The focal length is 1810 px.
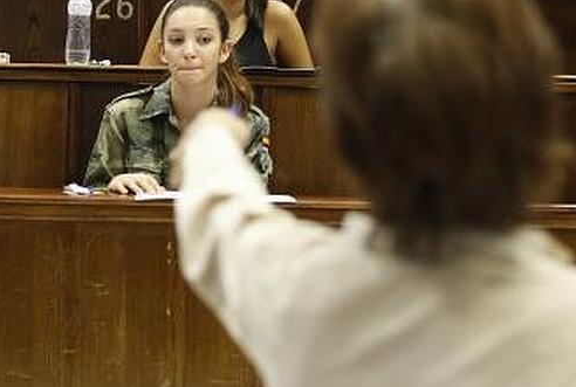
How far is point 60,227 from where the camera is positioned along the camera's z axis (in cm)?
295

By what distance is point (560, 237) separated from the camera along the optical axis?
2.95 meters

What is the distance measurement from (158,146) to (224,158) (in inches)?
80.6

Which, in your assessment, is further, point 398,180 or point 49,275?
point 49,275

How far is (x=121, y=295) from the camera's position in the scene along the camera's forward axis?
9.65 feet

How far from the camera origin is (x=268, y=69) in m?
3.45

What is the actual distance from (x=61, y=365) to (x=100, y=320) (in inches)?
3.8

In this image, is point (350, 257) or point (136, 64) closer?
point (350, 257)

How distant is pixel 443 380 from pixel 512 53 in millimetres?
190

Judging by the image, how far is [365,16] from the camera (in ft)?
3.31

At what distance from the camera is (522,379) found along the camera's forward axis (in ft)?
3.39

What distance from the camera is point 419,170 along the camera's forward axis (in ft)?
3.32

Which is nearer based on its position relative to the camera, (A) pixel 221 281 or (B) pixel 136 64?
(A) pixel 221 281

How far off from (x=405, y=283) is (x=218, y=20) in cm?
222

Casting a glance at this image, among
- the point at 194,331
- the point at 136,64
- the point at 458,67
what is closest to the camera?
the point at 458,67

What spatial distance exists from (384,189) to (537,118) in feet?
0.31

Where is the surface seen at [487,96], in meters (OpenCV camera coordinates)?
(0.11, -0.05, 0.99)

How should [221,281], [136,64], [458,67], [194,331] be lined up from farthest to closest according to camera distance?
1. [136,64]
2. [194,331]
3. [221,281]
4. [458,67]

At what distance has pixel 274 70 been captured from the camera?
3.44 meters

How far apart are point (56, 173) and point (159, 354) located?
0.62 meters

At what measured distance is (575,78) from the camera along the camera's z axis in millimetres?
3487

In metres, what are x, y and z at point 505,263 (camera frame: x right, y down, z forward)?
(0.12, 0.04, 1.05)

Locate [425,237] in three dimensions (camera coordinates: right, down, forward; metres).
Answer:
(0.08, 0.03, 1.04)
